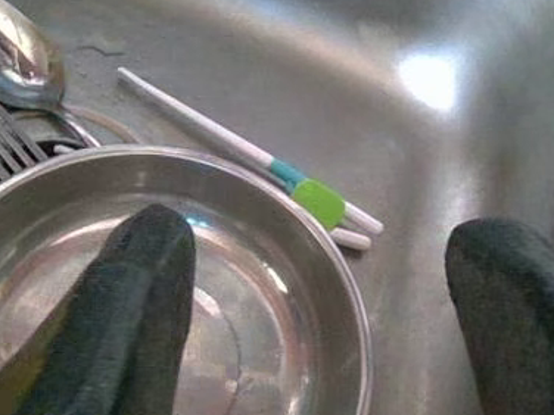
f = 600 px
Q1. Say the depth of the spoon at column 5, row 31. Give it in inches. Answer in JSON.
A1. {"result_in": 10.9}

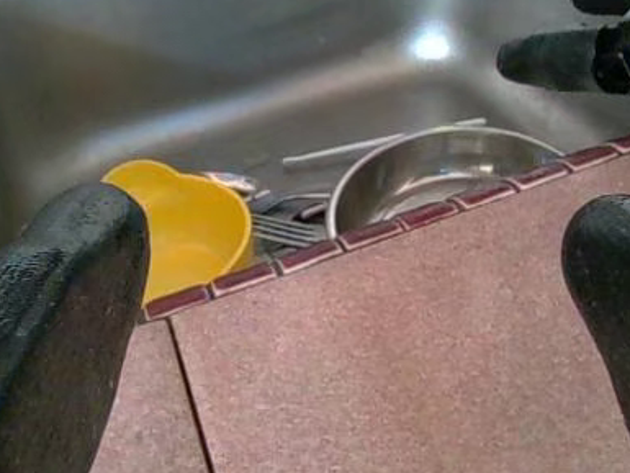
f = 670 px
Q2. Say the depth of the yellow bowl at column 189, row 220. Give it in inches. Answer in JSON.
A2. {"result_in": 15.6}

